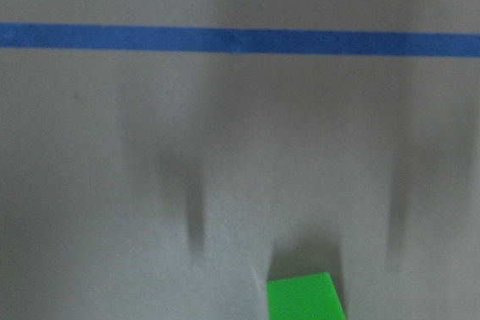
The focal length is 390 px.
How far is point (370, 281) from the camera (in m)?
0.20
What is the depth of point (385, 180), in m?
0.19
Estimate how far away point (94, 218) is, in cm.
18.7
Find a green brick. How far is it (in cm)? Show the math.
Pixel: (306, 312)
Endpoints: (269, 315), (341, 308)
Apparent size = sqrt((341 - 269)^2 + (315 - 308)^2) = 72 px
Physical size ≈ 3.2 cm
Depth = focal length * physical size / apparent size = 390 * 3.2 / 72 = 17.3 cm
